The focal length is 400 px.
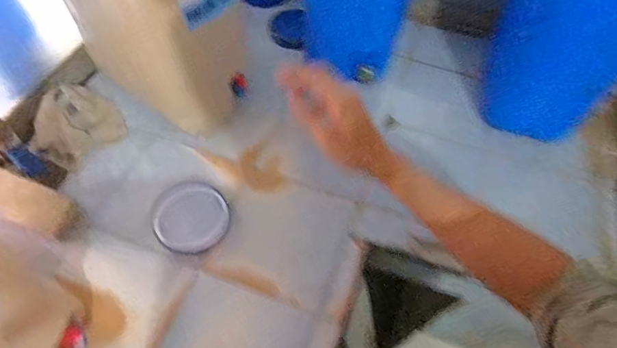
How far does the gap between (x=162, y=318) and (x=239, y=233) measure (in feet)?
0.534

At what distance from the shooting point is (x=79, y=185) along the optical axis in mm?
674

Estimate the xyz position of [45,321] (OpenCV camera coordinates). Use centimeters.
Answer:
(-30.3, 17.0, 46.0)

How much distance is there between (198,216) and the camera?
63.8cm

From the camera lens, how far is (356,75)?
834mm

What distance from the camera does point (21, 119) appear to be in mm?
687

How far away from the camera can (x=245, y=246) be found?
63.3cm

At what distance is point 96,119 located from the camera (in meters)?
0.728

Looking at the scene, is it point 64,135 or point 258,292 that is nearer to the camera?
point 258,292

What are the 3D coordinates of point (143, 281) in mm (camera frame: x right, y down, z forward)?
(-248, 162, 599)

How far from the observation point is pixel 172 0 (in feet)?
1.695

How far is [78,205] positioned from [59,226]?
4.5 cm

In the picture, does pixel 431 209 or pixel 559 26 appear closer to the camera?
pixel 431 209

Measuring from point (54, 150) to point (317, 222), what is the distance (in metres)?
0.485

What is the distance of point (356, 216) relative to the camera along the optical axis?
67.2 centimetres

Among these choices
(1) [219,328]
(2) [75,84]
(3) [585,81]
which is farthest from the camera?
(3) [585,81]

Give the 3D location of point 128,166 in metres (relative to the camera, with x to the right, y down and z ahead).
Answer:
(-0.314, -0.014, 0.699)

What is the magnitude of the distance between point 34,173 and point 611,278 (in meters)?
0.954

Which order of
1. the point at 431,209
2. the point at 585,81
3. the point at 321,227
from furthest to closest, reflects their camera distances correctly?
1. the point at 585,81
2. the point at 321,227
3. the point at 431,209

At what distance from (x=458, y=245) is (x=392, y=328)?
1.004 m

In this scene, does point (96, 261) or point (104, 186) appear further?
point (104, 186)

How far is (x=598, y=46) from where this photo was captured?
0.833 metres

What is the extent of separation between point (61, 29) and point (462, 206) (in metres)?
0.778
